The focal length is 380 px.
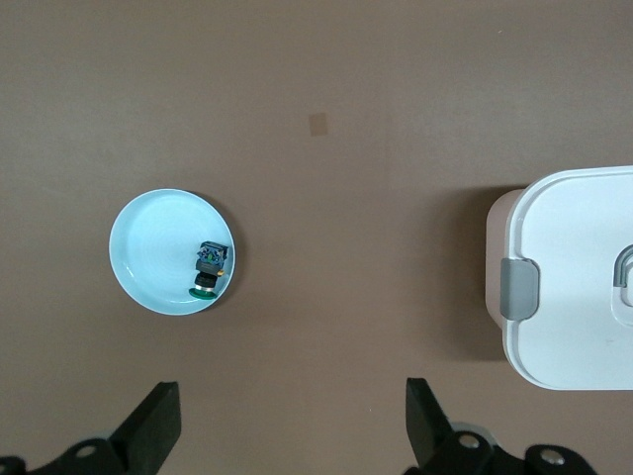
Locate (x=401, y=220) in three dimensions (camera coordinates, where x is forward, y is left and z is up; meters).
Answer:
(0.543, -0.115, 0.031)

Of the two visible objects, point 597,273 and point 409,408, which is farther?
point 597,273

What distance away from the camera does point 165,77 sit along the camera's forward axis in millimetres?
531

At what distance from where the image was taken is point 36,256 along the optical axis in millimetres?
585

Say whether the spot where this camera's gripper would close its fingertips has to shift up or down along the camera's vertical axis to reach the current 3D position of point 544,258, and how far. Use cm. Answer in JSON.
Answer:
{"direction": "up", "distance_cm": 4.5}

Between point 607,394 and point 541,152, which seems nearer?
point 541,152

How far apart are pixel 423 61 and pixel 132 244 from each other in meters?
0.489

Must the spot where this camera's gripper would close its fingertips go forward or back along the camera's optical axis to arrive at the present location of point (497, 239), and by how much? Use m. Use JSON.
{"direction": "forward", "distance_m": 0.288}

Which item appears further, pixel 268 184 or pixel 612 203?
pixel 268 184

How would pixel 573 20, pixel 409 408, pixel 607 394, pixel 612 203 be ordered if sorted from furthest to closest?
1. pixel 607 394
2. pixel 573 20
3. pixel 612 203
4. pixel 409 408

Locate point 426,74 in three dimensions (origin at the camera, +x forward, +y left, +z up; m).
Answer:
(0.511, -0.144, 0.224)

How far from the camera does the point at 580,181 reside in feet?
1.225

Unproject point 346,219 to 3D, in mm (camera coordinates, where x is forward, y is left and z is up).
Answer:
(548, -39, 32)

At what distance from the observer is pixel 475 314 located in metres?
0.559

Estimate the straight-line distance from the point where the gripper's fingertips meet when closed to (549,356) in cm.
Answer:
35.8

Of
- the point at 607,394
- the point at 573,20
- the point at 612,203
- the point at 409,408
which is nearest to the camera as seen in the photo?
the point at 409,408

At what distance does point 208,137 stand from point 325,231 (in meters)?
0.213

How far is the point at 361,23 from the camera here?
1.658 feet

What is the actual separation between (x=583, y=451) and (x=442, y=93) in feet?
1.890

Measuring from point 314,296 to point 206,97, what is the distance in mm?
321

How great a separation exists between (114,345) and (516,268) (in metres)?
0.583

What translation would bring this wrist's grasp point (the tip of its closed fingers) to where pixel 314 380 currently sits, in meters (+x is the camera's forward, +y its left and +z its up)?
(0.425, -0.002, -0.151)

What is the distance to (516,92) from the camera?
1.666 ft

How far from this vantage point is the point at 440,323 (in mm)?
564

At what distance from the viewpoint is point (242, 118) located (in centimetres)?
53.4

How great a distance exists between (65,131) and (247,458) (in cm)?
57.5

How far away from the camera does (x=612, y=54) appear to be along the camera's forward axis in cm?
49.4
